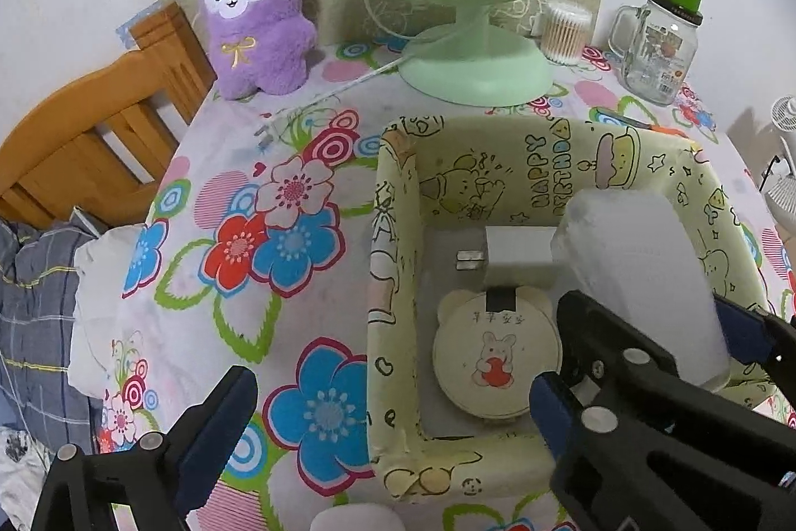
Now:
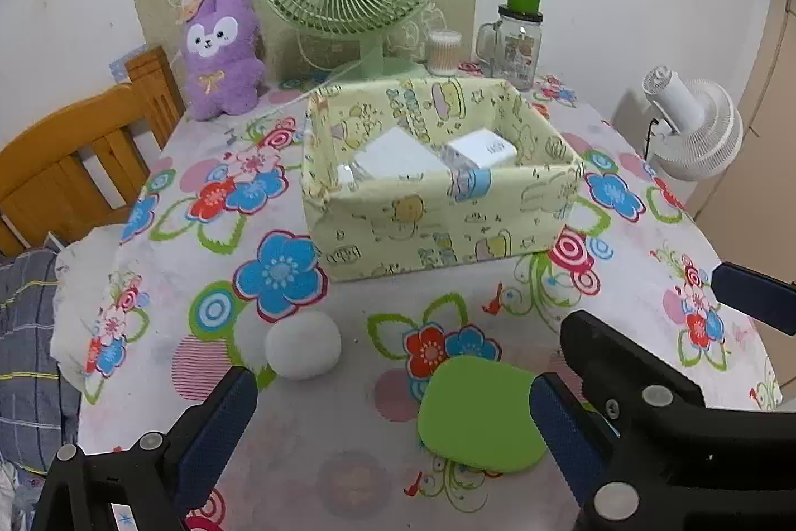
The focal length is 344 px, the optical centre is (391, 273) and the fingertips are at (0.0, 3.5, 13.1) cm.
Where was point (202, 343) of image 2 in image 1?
[230, 491]
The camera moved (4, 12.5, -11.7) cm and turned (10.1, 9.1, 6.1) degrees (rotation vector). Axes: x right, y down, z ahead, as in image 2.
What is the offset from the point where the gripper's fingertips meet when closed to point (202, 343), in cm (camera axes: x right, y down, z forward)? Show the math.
Match in image 1: (230, 491)
Lens distortion: too large to triangulate
Depth ≈ 24.6 cm
Right of the camera ≈ -15.4 cm
Down from the camera ≈ 5.7 cm
Offset = (right, down, depth) - fingertips = (-15.4, 5.7, 24.6) - (0.0, 3.5, 13.1) = (-15.4, 2.2, 11.5) cm
Between the fingers? no
